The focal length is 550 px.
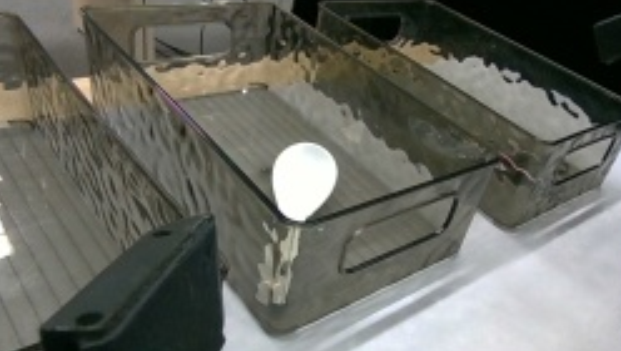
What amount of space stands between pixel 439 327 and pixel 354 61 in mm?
205

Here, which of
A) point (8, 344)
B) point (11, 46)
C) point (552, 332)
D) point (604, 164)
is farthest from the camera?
point (604, 164)

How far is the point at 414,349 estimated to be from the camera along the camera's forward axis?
11.04 inches

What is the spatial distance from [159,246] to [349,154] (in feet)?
1.160

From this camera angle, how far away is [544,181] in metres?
0.368

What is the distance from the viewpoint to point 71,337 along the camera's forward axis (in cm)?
6.4

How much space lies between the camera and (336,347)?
0.276 meters

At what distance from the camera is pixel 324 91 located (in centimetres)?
44.1

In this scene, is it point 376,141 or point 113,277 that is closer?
point 113,277

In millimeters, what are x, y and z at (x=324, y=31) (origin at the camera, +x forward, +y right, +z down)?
(505, 14, -130)

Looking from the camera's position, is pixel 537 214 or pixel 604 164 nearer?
pixel 537 214

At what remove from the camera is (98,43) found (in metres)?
0.381

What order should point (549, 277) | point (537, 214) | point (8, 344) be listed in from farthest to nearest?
point (537, 214), point (549, 277), point (8, 344)

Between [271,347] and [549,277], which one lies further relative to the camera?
[549,277]

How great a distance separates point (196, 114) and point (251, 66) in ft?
0.240

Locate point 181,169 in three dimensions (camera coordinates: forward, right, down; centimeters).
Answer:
(31.6, -7.0, -0.3)

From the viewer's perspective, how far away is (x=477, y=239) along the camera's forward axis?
369 millimetres

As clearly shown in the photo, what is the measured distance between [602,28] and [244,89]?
11.69 inches

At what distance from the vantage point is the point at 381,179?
1.334 feet

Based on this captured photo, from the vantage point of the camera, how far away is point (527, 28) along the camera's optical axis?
1068 mm

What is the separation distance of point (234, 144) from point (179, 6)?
11.3 centimetres

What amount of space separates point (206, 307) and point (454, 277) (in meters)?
0.269

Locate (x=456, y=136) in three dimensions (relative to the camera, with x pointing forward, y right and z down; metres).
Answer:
(0.339, 0.094, -0.025)
